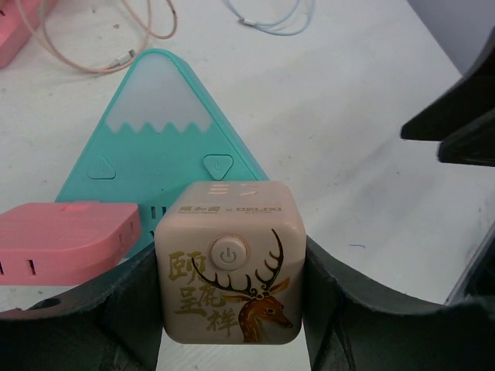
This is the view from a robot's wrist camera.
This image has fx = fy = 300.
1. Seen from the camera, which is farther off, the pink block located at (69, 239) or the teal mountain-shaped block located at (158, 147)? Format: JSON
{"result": "teal mountain-shaped block"}
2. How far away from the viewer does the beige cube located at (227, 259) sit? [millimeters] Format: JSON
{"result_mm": 107}
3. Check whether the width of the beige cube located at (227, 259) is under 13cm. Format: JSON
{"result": true}
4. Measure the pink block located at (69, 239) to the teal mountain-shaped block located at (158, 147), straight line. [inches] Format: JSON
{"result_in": 2.5}
